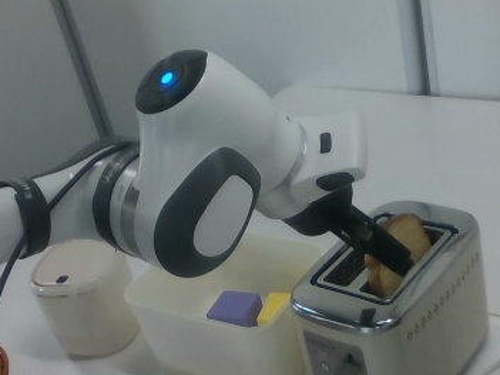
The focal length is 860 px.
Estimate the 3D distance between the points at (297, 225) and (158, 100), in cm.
20.8
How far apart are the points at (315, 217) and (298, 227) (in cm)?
2.4
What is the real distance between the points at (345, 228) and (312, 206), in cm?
5.3
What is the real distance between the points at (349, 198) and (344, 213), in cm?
1.5
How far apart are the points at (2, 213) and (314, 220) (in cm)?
28.5
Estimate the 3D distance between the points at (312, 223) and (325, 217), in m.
0.013
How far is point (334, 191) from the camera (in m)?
0.811
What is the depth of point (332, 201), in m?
0.814
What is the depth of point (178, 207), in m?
0.685
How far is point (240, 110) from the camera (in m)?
0.700
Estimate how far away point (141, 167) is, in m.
0.702
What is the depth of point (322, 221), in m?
0.823
